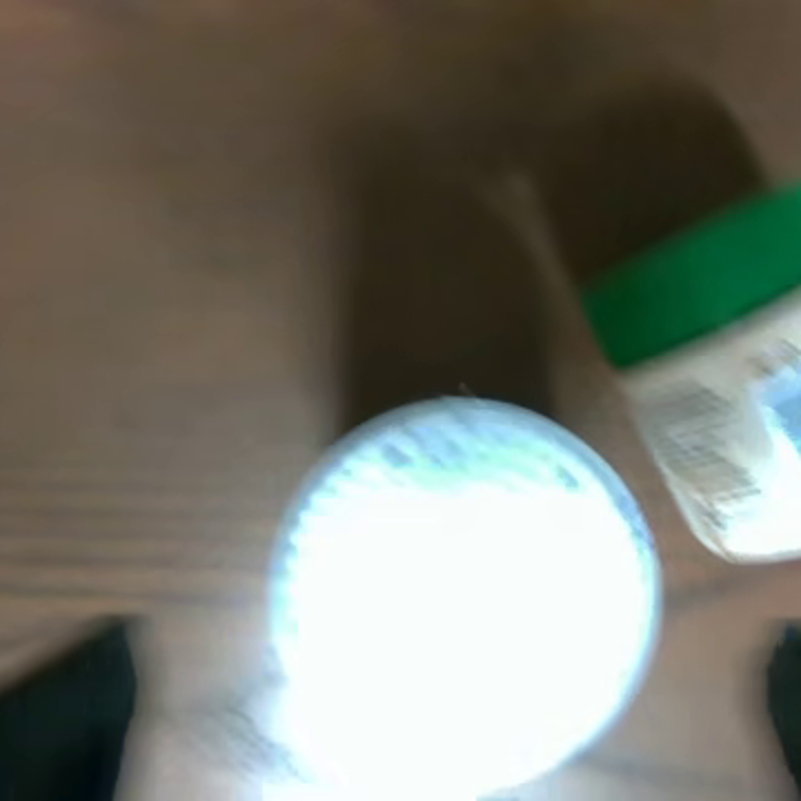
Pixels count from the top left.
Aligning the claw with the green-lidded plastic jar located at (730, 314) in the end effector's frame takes 6.6 cm to the right and 1.8 cm up.
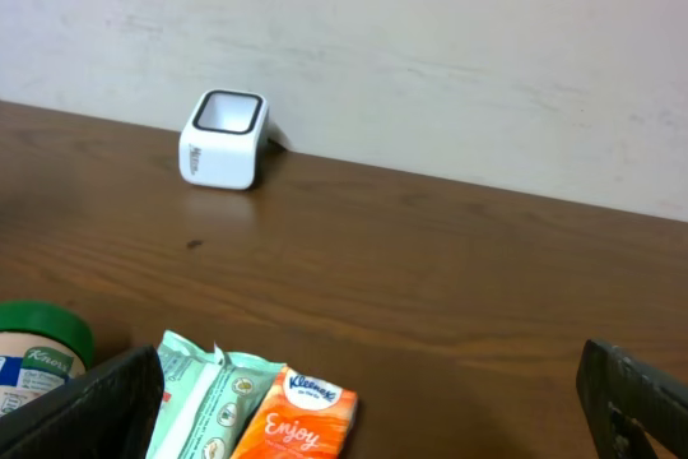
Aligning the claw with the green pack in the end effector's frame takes 8.5 cm to the left and 11.0 cm down.
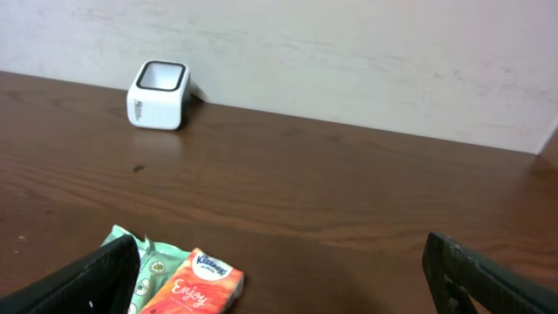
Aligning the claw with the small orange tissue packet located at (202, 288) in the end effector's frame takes 5.7 cm to the left and 11.0 cm down.
